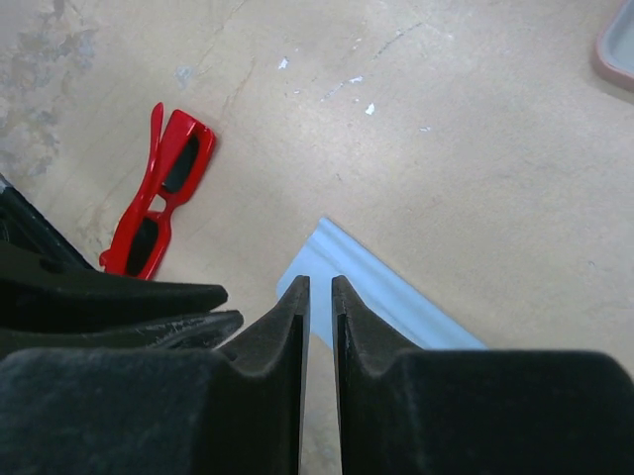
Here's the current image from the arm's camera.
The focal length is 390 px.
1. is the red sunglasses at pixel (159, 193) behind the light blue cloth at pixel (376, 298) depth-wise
yes
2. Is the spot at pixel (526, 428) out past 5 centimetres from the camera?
no
